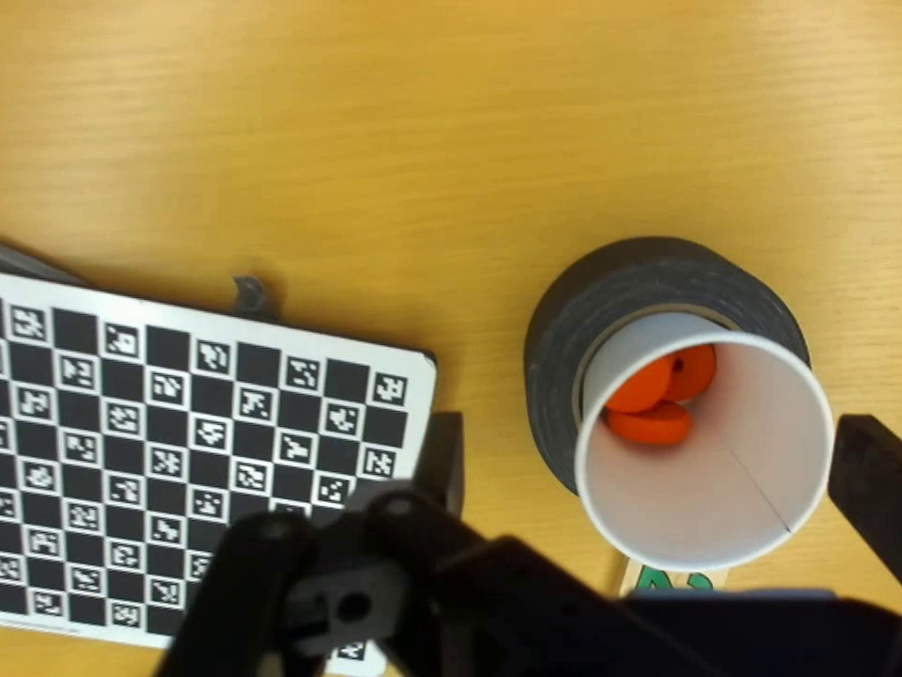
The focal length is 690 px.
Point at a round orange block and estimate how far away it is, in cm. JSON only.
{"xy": [657, 426], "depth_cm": 31.3}
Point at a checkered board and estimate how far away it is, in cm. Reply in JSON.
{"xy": [131, 419], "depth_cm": 32.2}
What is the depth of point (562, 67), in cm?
29.4
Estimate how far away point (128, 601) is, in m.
0.362
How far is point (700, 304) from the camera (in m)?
0.278
